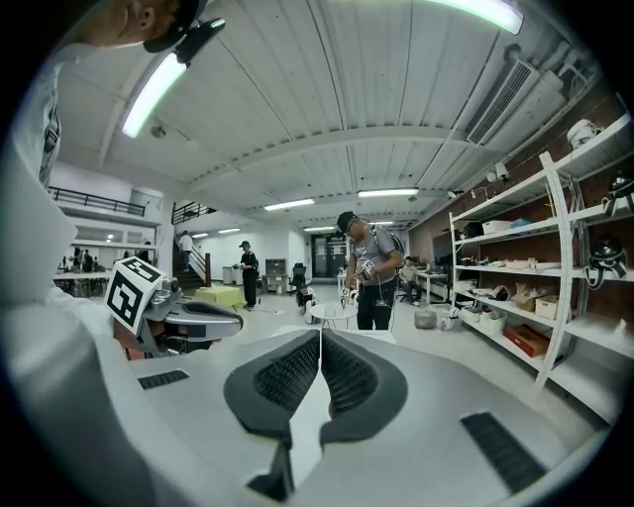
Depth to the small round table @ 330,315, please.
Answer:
approximately 1.35 meters
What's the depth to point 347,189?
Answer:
approximately 3.79 meters
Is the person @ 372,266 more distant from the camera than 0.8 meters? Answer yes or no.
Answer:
yes
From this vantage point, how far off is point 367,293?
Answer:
approximately 1.48 meters
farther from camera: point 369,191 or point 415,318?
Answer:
point 369,191
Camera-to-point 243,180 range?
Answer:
approximately 3.05 meters
